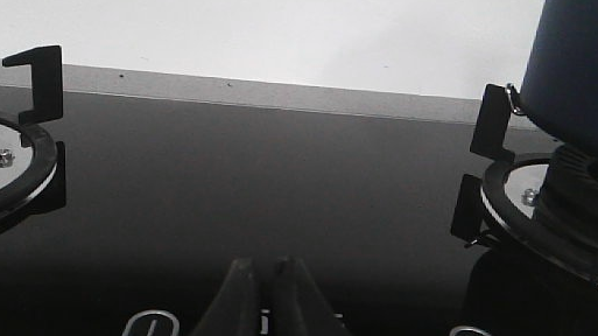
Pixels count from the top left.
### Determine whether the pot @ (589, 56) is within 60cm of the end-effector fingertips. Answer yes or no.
Yes

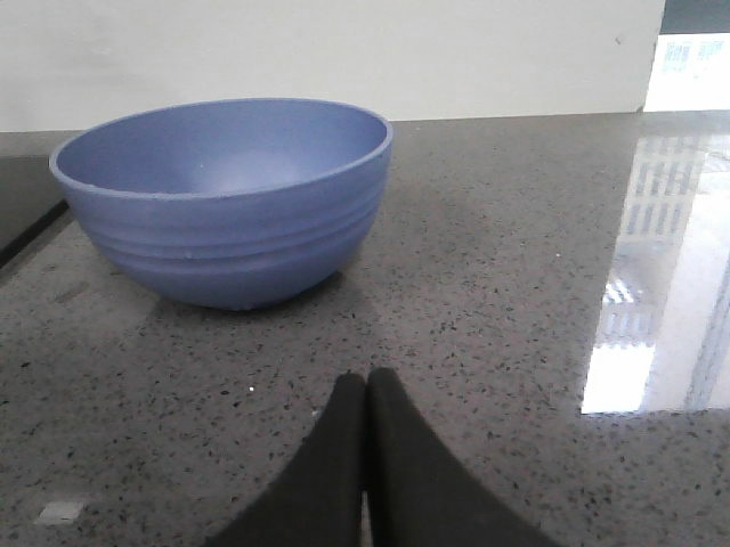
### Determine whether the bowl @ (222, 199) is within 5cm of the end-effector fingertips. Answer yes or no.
No

